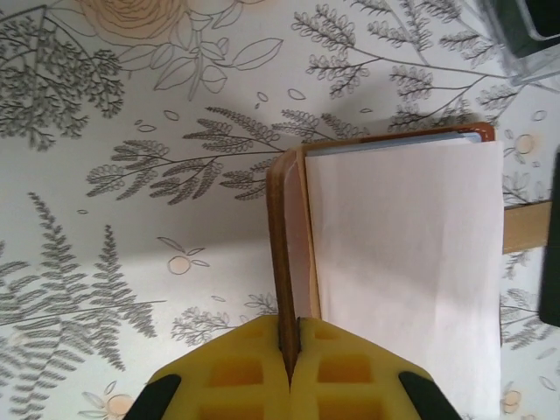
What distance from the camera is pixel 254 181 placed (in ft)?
0.445

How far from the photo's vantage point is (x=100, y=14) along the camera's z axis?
0.116 m

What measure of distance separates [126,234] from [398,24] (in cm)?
13.5

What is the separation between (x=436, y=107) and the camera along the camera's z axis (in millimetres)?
143

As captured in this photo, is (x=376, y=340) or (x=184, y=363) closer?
(x=184, y=363)

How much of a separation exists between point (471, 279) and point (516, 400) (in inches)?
3.96

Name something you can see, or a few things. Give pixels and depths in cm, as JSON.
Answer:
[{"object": "pale inner pockets", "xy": [402, 262], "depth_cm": 12.8}]

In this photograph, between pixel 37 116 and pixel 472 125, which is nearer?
pixel 37 116

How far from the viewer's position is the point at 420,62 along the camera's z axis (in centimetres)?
13.8

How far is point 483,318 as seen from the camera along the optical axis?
14.1cm

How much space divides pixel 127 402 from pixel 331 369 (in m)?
0.037

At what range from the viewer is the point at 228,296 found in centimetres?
14.3

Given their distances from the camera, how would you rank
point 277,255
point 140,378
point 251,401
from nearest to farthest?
point 251,401
point 277,255
point 140,378

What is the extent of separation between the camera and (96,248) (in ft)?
0.428

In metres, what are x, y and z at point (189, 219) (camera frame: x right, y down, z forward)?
(-0.037, 0.003, 0.134)

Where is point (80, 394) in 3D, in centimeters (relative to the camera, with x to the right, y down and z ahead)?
(-8.4, 7.6, 14.0)

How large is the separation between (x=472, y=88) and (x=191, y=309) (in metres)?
0.151

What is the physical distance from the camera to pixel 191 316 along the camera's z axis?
0.142 metres
